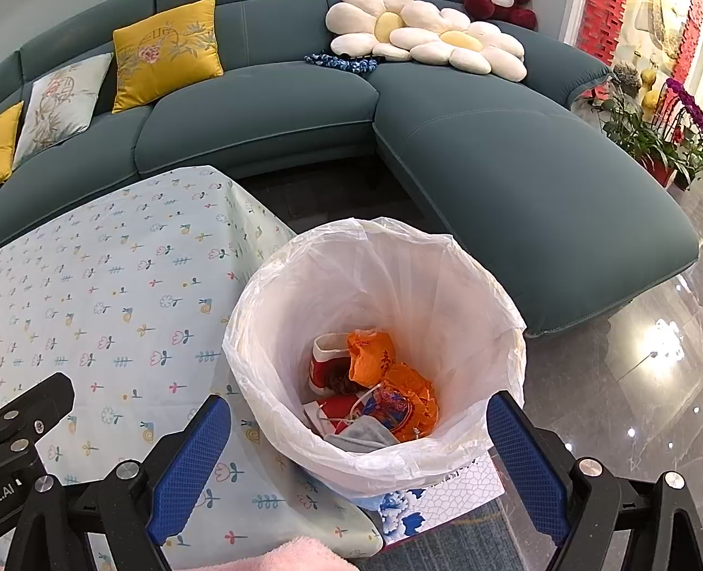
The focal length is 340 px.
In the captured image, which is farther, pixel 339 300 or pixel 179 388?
pixel 339 300

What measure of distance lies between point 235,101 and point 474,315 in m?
0.853

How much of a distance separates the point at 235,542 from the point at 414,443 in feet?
0.503

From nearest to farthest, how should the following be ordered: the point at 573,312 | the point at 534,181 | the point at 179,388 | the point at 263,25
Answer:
the point at 179,388, the point at 573,312, the point at 534,181, the point at 263,25

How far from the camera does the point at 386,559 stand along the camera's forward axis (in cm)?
48.8

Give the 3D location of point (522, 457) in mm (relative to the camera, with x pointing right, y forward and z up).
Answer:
(48, 78, -48)

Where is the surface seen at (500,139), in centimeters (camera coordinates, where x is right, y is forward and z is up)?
(31.5, 63.4, 31.8)

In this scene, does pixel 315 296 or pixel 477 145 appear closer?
pixel 315 296

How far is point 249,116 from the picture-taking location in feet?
2.644

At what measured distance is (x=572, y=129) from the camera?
28.28 inches

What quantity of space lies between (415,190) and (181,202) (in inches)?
19.28

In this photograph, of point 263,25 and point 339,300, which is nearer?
point 339,300

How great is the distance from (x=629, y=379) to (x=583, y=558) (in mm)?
1065

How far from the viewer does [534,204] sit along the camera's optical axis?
19.86 inches

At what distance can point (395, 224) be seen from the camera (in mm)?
354

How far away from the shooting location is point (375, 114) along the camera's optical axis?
88.5cm

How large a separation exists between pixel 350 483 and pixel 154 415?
17.9 centimetres

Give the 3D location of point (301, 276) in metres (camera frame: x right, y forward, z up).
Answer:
(-0.051, 0.344, 0.009)

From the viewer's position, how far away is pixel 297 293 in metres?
0.349

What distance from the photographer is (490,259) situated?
0.525 meters

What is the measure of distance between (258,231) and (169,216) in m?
0.169

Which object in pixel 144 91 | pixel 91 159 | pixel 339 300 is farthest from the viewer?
pixel 144 91

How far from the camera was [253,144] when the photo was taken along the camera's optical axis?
0.837 m
